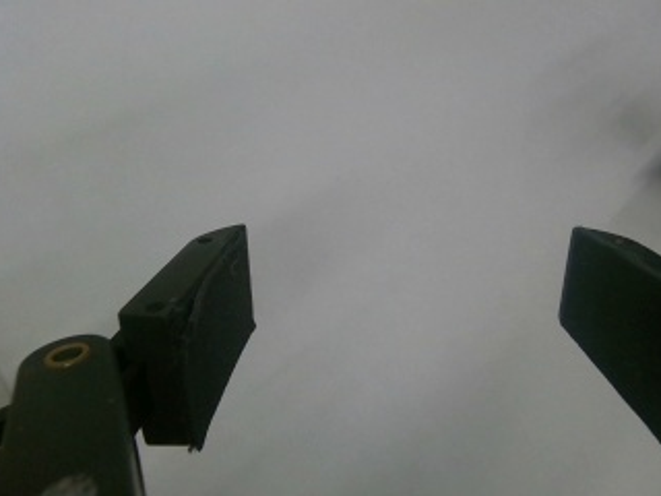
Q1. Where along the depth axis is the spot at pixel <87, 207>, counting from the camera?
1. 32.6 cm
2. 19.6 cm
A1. 2

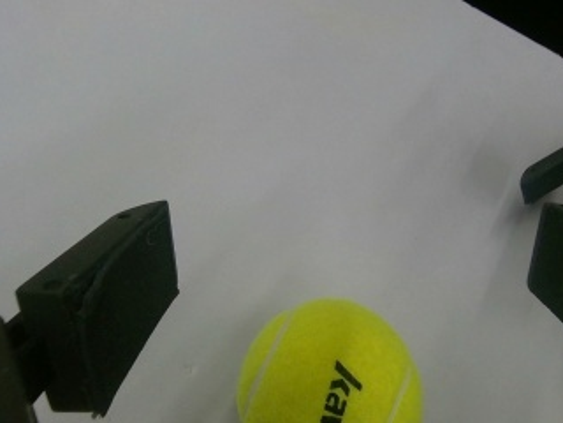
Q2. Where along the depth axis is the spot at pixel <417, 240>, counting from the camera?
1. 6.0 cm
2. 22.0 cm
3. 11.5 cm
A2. 2

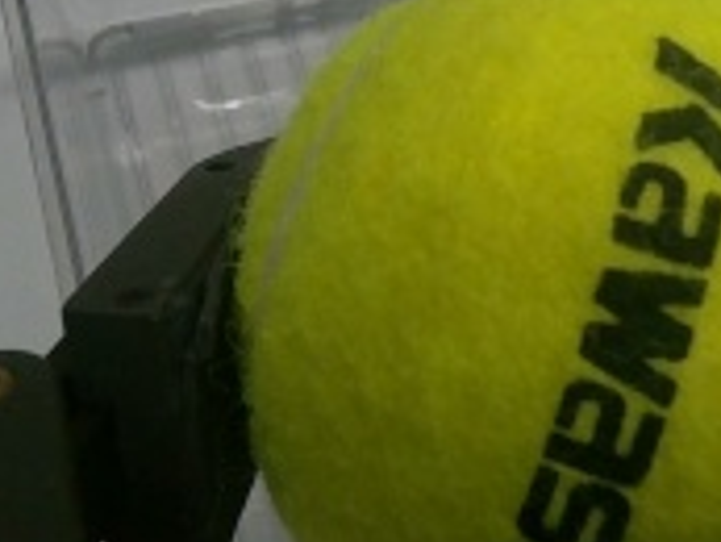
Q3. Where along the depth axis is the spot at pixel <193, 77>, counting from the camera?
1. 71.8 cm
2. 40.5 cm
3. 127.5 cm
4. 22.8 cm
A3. 4

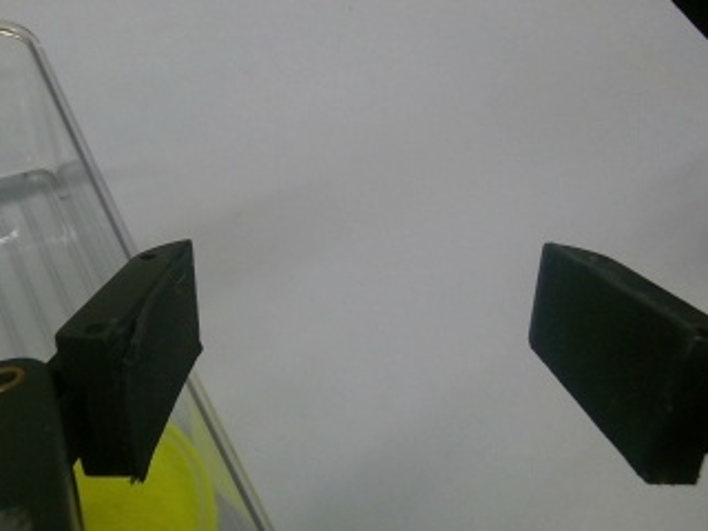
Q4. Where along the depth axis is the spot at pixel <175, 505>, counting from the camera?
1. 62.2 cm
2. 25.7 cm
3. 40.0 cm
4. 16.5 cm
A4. 4

